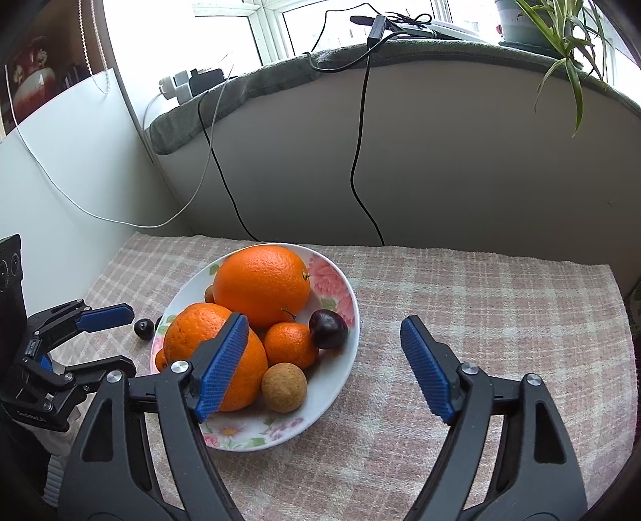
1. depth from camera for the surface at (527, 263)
Maybe 175 millimetres.
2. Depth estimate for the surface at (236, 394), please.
That's 118 millimetres.
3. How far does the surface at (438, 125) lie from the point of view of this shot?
About 239 millimetres from the camera.
